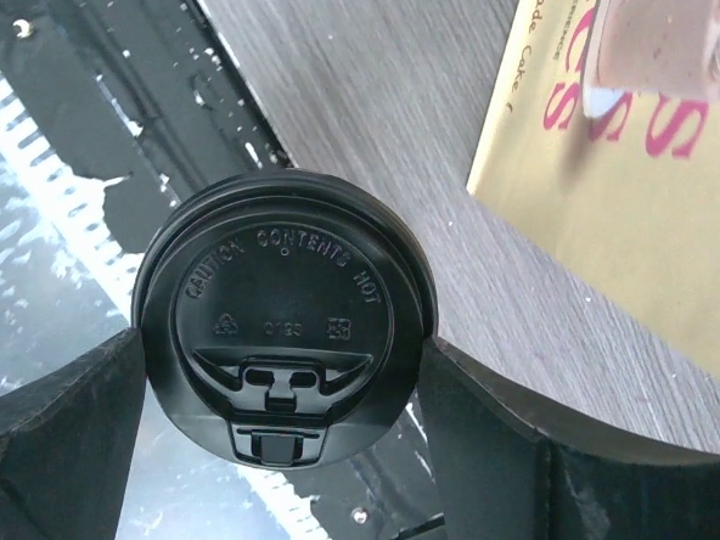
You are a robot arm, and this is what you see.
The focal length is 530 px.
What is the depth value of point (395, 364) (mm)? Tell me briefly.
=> Measured from the camera, point (395, 364) is 142 mm away.
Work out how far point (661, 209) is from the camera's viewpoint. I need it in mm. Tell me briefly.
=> The range from the camera to point (661, 209) is 144 mm.
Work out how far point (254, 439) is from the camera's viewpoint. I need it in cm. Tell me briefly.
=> The distance between the lens and point (254, 439) is 14.4 cm.
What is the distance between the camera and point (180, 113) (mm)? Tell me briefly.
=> Point (180, 113) is at a depth of 266 mm.
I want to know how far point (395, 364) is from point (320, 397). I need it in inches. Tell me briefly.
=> A straight line from point (395, 364) to point (320, 397) would be 0.9 in long.
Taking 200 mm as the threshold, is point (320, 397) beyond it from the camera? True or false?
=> false
